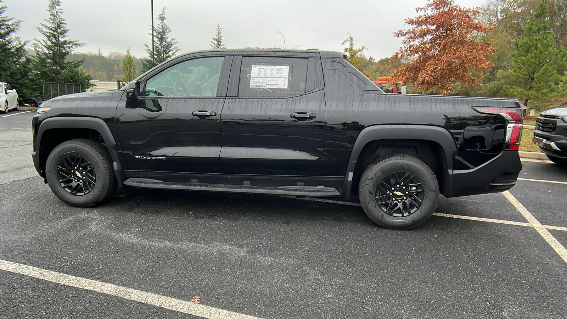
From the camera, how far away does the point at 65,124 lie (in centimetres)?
365

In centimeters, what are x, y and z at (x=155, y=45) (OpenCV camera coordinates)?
(-1568, -1403, 3909)

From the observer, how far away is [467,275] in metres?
2.61

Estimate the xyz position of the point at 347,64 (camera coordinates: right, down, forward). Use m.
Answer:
(0.70, -1.05, 3.50)

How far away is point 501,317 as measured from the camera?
2.11m

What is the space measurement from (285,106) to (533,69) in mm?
16013

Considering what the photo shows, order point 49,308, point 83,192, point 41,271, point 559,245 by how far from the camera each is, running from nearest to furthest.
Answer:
1. point 49,308
2. point 41,271
3. point 559,245
4. point 83,192

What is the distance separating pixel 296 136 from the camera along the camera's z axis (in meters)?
3.36

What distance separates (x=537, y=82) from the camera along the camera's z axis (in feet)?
47.0

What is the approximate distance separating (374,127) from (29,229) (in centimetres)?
362

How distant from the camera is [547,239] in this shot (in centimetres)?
329

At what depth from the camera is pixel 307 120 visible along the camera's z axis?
3.33 m

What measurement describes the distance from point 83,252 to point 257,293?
1632 mm

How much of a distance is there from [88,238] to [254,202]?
1911 mm

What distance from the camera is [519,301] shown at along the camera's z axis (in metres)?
2.28

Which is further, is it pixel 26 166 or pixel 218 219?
pixel 26 166

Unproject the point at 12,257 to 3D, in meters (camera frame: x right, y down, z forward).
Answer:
(-2.27, 0.82, 2.67)

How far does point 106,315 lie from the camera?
2029 millimetres

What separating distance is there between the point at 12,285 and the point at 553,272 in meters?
4.22

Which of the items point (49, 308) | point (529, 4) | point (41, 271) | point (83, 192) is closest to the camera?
point (49, 308)

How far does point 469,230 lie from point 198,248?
114 inches

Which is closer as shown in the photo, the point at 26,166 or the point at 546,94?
the point at 26,166

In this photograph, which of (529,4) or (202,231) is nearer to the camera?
(202,231)
